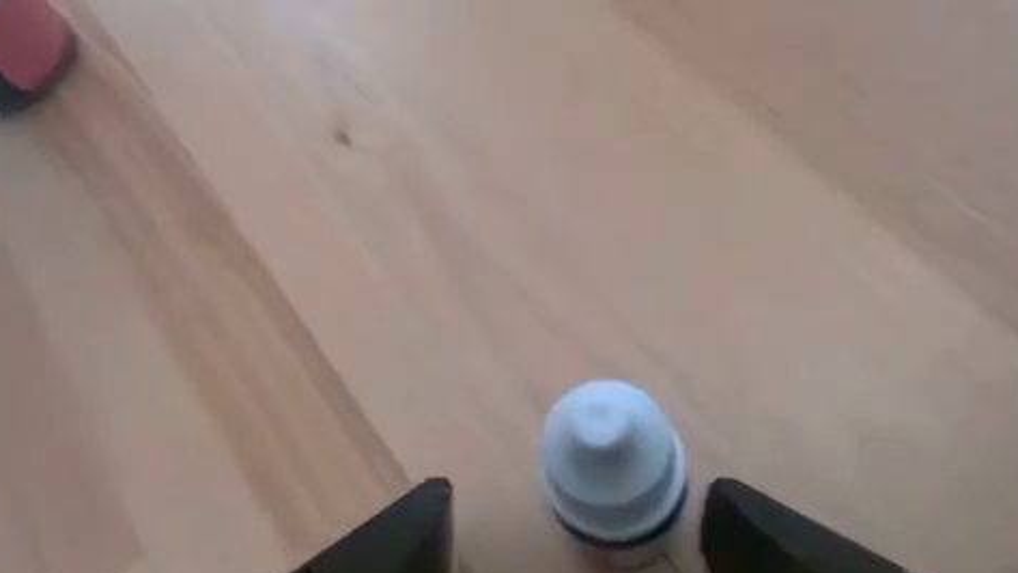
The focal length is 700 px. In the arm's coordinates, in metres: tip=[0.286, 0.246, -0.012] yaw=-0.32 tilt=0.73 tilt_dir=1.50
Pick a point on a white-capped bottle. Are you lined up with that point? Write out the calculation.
White-capped bottle: pixel (608, 474)
Spot straight below the gripper: (594, 499)
Error right in the picture ≈ 0.005 m
Error up in the picture ≈ -0.002 m
Picture right, in the arm's axes = (cos(yaw), sin(yaw)) = (cos(-0.32), sin(-0.32)) = (0.949, -0.315)
Picture up, in the arm's axes = (-sin(yaw), cos(yaw)) = (0.315, 0.949)
Move = error right × picture right + error up × picture up = 0.005 × (0.949, -0.315) + (-0.002) × (0.315, 0.949) = (0.004, -0.003) m
Target = tip + move = (0.286, 0.246) + (0.004, -0.003) = (0.290, 0.243) m
Distance to move = √(0.004² + (-0.003)²) = 0.005 m
Lined up (within 0.02 m)? 0.005 < 0.02, so yes
